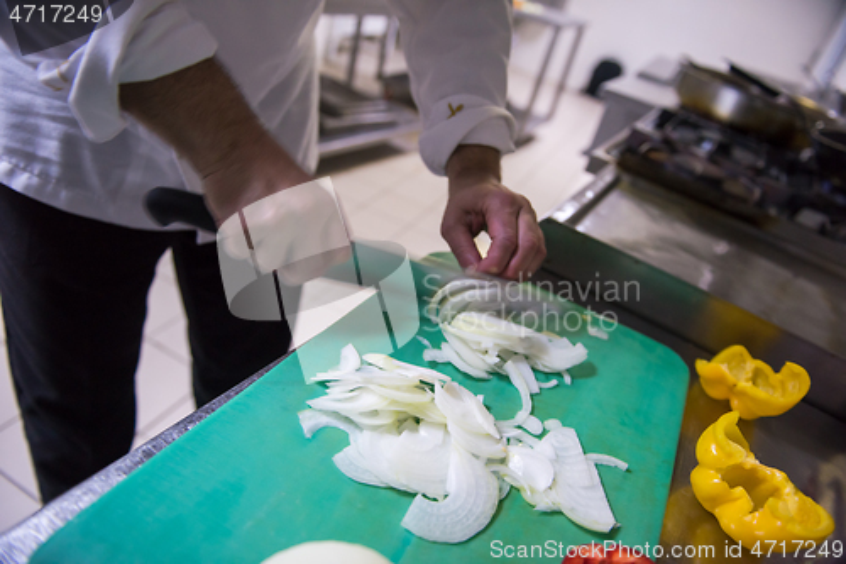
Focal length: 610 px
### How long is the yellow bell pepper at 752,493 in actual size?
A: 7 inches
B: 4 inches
B

